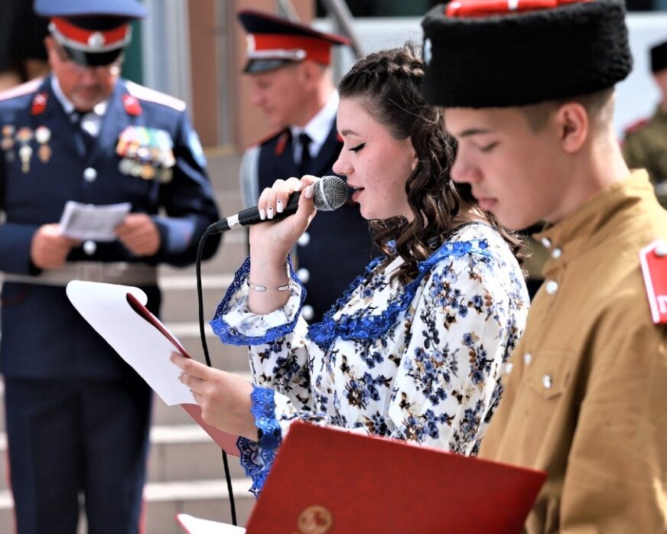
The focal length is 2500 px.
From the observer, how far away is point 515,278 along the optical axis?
4.21m

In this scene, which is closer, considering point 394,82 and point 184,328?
point 394,82

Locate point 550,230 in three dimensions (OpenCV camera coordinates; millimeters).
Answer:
(274, -46, 3164)

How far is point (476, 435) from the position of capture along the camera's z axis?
4.13m

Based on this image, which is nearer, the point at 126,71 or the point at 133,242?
the point at 133,242

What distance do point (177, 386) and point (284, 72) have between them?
4270 millimetres

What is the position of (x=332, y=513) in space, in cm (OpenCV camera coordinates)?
(0, 31, 312)

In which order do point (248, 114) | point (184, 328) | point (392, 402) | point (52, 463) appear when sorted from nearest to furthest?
1. point (392, 402)
2. point (52, 463)
3. point (184, 328)
4. point (248, 114)

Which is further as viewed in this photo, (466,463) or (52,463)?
(52,463)

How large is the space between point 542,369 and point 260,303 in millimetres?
1820

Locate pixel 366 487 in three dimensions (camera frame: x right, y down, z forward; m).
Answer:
(0.04, 0.27, 3.07)

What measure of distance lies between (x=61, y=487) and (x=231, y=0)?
769 centimetres

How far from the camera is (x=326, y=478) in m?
3.08

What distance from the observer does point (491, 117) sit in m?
3.06

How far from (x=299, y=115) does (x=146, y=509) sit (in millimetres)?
2293

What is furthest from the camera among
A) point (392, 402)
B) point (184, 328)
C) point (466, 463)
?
point (184, 328)

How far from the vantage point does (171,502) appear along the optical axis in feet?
33.2

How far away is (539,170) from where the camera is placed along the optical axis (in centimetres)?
305

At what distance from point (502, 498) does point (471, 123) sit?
468 mm

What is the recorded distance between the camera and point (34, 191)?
25.7 feet

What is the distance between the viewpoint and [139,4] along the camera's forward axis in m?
8.46

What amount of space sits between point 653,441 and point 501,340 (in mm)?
1241

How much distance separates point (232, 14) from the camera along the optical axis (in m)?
14.9
